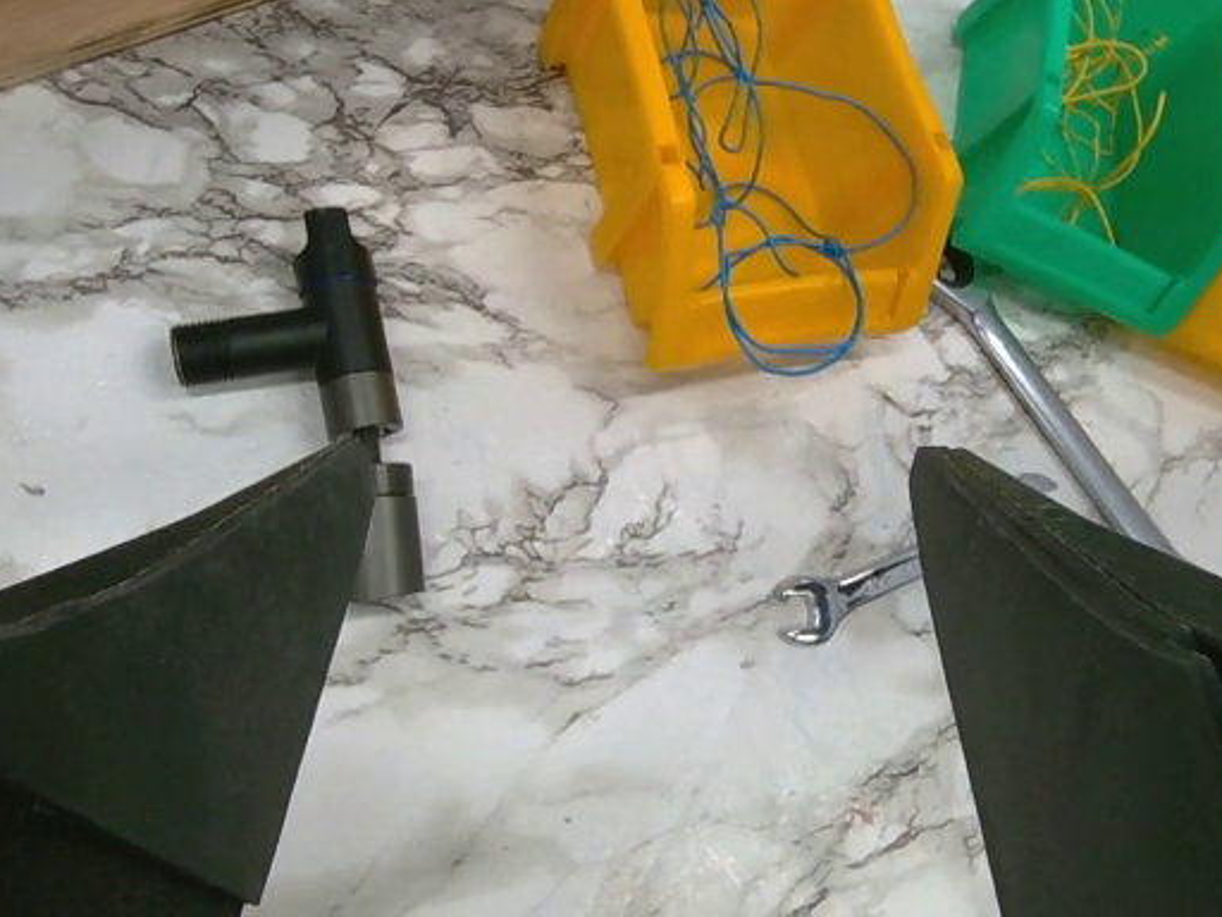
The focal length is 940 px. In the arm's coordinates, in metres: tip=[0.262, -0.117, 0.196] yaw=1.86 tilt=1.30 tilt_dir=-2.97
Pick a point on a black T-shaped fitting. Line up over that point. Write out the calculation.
Black T-shaped fitting: at (328, 337)
Where the gripper would land: (460, 613)
Error right in the image ≈ -0.052 m
Error up in the image ≈ 0.080 m
Image right, in the arm's axes = (cos(yaw), sin(yaw)) = (cos(1.86), sin(1.86)) = (-0.285, 0.958)
Image up, in the arm's axes = (-sin(yaw), cos(yaw)) = (-0.958, -0.285)
Move = error right × image right + error up × image up = -0.052 × (-0.285, 0.958) + 0.080 × (-0.958, -0.285) = (-0.062, -0.073) m
Goal = tip + move = (0.262, -0.117) + (-0.062, -0.073) = (0.200, -0.190) m
Length of the move = √((-0.062)² + (-0.073)²) = 0.096 m
Lined up before the move (within 0.02 m)? 0.096 ≥ 0.02, so no
